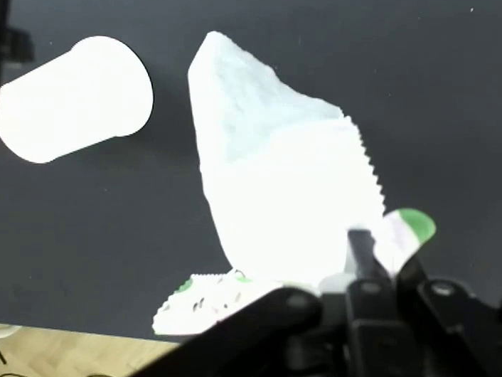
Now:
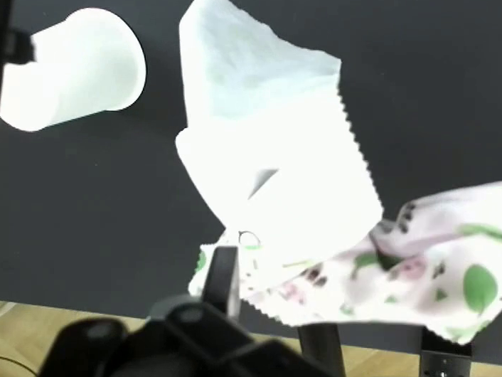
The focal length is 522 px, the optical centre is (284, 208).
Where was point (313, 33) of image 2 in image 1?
[320, 57]
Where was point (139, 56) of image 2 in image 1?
[146, 83]
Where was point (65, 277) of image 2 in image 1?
[77, 302]
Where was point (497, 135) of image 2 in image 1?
out of view
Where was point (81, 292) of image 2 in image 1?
[93, 316]
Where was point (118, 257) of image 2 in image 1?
[129, 281]
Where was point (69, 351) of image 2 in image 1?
on the gripper
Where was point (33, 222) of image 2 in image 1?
[45, 248]
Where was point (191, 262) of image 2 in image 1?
hidden
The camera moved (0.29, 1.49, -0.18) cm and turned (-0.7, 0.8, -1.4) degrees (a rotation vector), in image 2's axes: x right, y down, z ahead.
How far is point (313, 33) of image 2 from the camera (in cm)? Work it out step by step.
Match in image 1: (320, 57)
Lens distortion: small
With the camera's turn undone = (320, 57) rotated by (0.7, -0.8, 1.4) degrees = (317, 51)
Shift in y = 51 − 33 = 18 px
Pixels from centre = 51 − 208 = -157 px
Depth = (focal length × move down − pixels from centre × move ahead) ÷ shift = (522 × 1.49 − (-157) × (-0.18)) ÷ 18 = (777.78 − 28.26) ÷ 18 = 749.52 ÷ 18 = 41.6 cm
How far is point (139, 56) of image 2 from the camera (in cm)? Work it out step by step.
Match in image 1: (146, 83)
Lens distortion: small
With the camera's turn undone = (146, 83) rotated by (0.7, -0.8, 1.4) degrees = (141, 72)
Shift in y = 72 − 56 = 16 px
Pixels from centre = 72 − 208 = -136 px
Depth = (focal length × move down − pixels from centre × move ahead) ÷ shift = (522 × 1.49 − (-136) × (-0.18)) ÷ 16 = (777.78 − 24.48) ÷ 16 = 753.3 ÷ 16 = 47.1 cm
